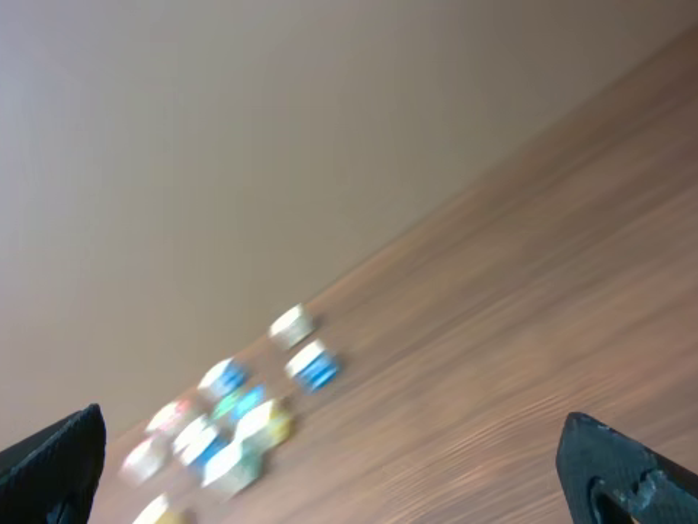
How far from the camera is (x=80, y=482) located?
0.279 ft

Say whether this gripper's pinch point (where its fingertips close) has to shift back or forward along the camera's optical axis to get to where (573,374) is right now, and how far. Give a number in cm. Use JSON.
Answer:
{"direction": "forward", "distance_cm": 20.4}

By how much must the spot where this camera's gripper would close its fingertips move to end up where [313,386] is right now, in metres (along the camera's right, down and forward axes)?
(-0.033, 0.092, 0.384)

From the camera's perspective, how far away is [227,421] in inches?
19.19

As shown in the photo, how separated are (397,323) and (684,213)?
248 millimetres

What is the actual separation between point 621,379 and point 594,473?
0.225m

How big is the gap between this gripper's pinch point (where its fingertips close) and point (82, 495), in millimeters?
48

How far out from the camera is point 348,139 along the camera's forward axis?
0.578 meters

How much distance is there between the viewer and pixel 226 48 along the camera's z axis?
0.528 m

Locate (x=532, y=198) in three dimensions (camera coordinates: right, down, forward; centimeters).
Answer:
(18.7, -6.5, 48.6)

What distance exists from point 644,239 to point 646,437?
160 millimetres

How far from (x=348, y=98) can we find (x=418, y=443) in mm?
395

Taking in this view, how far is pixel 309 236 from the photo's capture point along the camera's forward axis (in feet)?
2.053

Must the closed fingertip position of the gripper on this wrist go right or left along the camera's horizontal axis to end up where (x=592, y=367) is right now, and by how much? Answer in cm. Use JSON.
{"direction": "right", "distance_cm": 15.3}

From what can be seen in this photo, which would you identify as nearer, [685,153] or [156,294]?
[685,153]

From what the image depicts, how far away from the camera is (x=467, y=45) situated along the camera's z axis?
545 millimetres

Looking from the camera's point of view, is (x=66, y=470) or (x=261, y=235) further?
(x=261, y=235)

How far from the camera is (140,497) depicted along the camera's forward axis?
1.757 feet

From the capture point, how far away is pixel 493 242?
1.541 ft

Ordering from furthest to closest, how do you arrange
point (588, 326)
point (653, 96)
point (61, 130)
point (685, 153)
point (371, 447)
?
point (61, 130), point (653, 96), point (685, 153), point (371, 447), point (588, 326)

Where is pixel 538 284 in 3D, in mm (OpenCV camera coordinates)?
(151, 18, 381)

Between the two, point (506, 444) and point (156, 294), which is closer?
point (506, 444)

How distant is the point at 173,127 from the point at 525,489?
514 mm

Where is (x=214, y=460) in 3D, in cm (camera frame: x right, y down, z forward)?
(-12.5, 18.4, 43.2)

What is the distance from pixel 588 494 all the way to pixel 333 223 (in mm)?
547

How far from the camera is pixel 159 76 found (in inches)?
21.03

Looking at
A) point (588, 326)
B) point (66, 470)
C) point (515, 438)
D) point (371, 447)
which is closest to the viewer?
point (66, 470)
